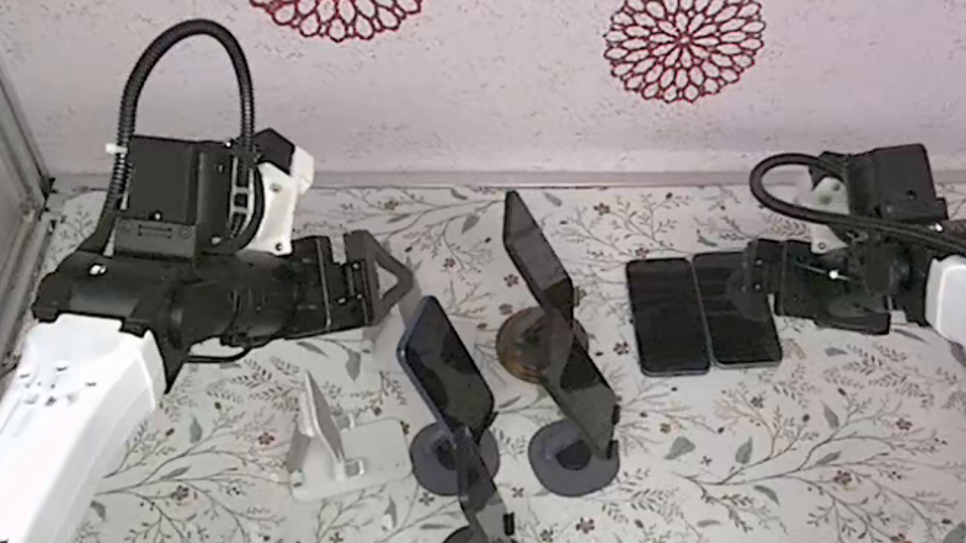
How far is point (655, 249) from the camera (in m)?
1.181
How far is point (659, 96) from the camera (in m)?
1.211
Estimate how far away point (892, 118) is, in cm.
123.0
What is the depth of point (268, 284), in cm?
71.2
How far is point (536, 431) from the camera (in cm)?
103.4
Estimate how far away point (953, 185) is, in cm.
124.7
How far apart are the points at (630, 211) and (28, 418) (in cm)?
80.4
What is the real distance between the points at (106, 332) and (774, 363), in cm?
70.8
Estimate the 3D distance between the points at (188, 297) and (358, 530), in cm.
42.1
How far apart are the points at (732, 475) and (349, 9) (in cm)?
60.1
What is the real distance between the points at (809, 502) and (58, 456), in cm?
69.6
